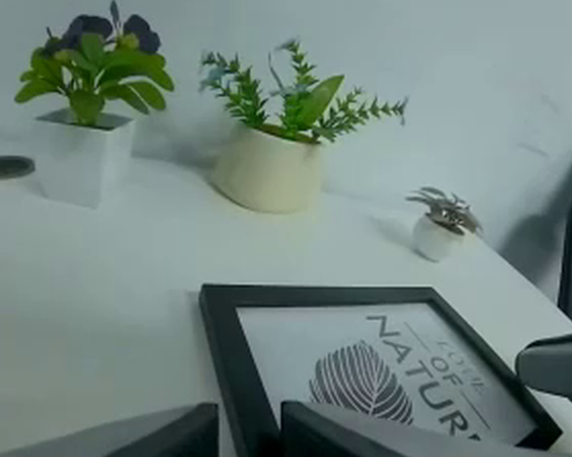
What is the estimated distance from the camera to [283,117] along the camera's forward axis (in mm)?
320

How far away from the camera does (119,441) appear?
6.7 centimetres

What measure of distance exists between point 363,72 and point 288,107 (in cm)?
16.4

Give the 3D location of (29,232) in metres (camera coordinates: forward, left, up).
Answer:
(0.171, 0.175, 0.000)

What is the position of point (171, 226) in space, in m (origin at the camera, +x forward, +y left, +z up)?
(0.238, 0.092, 0.002)

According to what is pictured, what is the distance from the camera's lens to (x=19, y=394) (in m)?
0.086

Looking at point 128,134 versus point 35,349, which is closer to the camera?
point 35,349

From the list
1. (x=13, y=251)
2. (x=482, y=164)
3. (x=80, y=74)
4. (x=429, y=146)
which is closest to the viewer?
(x=13, y=251)

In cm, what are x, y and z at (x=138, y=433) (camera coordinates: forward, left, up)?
(7.4, 4.3, -6.1)

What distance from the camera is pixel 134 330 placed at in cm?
13.9

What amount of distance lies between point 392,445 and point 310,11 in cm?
43.0

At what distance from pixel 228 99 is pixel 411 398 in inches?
11.43

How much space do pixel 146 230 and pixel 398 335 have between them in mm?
197

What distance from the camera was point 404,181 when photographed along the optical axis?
1.694ft

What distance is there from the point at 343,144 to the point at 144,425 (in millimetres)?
433

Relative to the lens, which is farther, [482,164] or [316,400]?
[482,164]

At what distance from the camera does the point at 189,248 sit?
219 mm

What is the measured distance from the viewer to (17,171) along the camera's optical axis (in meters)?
0.236

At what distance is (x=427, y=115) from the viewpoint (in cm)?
46.7

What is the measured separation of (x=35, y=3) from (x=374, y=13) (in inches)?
16.33

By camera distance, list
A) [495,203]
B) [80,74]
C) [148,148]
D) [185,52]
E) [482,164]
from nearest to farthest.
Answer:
1. [80,74]
2. [185,52]
3. [148,148]
4. [482,164]
5. [495,203]

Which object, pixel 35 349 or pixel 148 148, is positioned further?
pixel 148 148

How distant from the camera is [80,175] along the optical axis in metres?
0.204
